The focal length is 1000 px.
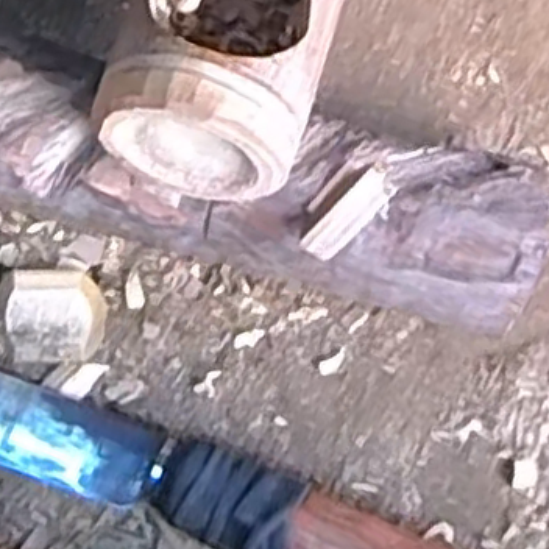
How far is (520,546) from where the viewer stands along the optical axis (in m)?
0.44

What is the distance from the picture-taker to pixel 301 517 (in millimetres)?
401

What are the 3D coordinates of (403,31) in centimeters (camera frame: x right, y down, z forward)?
(6.0, -11.5, 48.1)

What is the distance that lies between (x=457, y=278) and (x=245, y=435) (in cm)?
11.3

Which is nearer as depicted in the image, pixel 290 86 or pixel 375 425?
pixel 290 86

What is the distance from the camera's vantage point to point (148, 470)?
413 mm

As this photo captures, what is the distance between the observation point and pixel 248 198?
0.39 meters

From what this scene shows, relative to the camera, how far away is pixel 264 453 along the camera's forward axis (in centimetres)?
43.8

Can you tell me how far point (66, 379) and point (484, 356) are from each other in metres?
0.18

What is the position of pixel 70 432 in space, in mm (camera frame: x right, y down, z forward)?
(-85, 66, 417)

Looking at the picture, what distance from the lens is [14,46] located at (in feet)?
1.34

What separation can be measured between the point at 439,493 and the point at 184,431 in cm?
11.0

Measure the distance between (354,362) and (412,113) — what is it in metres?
0.12

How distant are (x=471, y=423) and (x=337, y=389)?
2.29 inches

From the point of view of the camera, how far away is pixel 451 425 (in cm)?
44.8

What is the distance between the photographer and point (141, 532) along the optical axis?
1.381ft

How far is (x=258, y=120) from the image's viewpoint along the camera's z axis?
0.34 metres

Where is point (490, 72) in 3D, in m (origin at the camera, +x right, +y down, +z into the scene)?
(0.099, -0.095, 0.482)

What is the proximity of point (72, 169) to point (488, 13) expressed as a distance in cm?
21.5

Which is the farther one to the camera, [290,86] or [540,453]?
[540,453]
